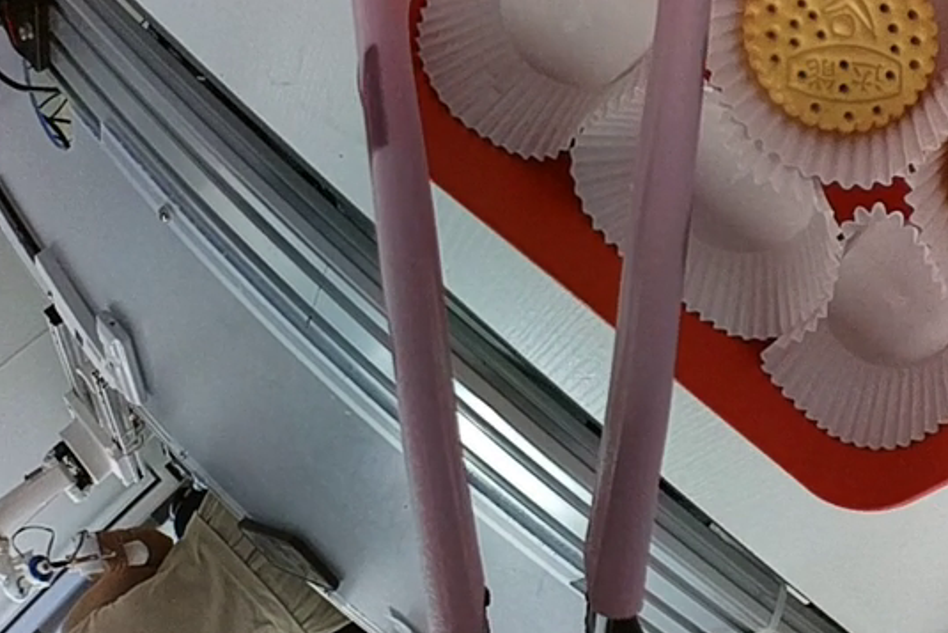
To approach the white paper cup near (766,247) from its side facing away from the gripper, should you come in from the left or right, in the camera's view?
right
In an unaltered print of this photo, which half, right or left, should you tell a friend to check for the golden cookie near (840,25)?
right
If a photographer sorted just the white paper cup and the golden cookie into near and far layers, would the white paper cup go in the foreground or the background?
the background
If a ripple spread out evenly in all directions from the camera, which object would it pass first, the white paper cup or the golden cookie?
the golden cookie
Which way should I slide the crop box to centre the white paper cup, left or right?
right
Turning the image 90 degrees clockwise, in which half would the golden cookie land, bottom or top?
bottom
